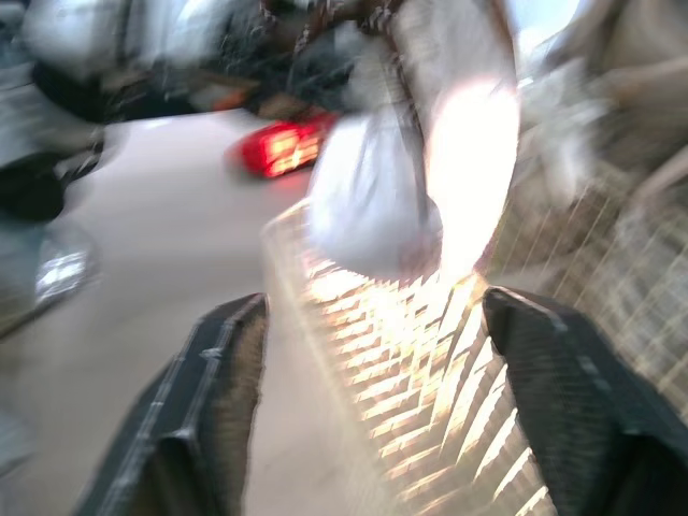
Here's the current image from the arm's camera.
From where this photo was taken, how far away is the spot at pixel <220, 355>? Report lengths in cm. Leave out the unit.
7.0
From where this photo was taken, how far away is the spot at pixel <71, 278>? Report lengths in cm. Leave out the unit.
37.6
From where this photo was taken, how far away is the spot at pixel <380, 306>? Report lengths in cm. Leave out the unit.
34.4
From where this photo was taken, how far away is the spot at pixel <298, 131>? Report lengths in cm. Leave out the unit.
47.7
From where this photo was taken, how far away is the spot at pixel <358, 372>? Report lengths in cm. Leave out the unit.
30.3
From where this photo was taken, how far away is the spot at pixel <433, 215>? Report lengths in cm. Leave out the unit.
13.2
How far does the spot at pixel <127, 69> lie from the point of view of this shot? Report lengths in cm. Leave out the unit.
25.9
